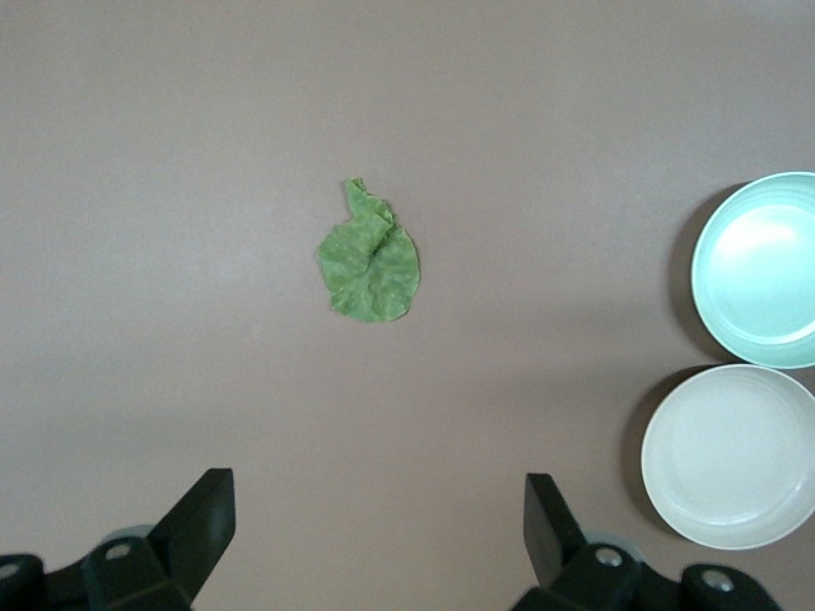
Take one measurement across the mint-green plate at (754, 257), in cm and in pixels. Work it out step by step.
True size ≈ 18.2 cm
Opposite edges: (753, 182), (753, 362)
Size in the image = 362 − 182 = 180 px
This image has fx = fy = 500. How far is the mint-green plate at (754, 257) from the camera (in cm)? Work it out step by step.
Distance from the camera = focal length × true size ÷ size in the image = 500 × 18.2 ÷ 180 = 50.6 cm
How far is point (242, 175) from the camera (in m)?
0.514
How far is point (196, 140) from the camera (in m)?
0.511
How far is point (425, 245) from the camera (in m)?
0.519
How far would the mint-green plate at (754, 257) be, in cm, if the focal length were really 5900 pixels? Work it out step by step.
Distance from the camera = focal length × true size ÷ size in the image = 5900 × 18.2 ÷ 180 = 596.6 cm
